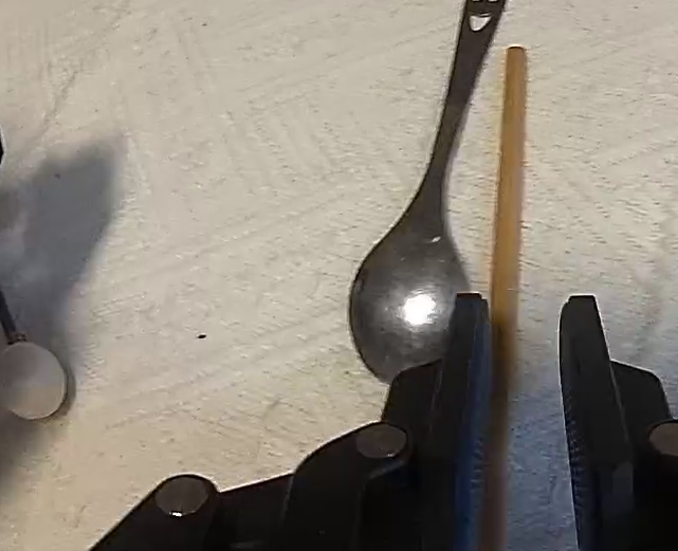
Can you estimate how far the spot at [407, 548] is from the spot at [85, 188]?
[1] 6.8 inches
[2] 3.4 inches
[1] 6.8 inches

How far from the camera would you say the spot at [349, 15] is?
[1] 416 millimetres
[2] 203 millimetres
[2] 203 millimetres

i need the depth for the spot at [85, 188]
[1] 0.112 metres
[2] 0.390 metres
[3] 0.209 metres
[3] 0.209 metres

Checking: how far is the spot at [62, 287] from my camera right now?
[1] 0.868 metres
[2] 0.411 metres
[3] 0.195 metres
[3] 0.195 metres

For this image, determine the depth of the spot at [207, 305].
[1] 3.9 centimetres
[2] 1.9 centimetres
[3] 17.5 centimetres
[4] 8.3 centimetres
[3] 17.5 centimetres

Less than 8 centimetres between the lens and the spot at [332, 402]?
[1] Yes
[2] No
[2] No

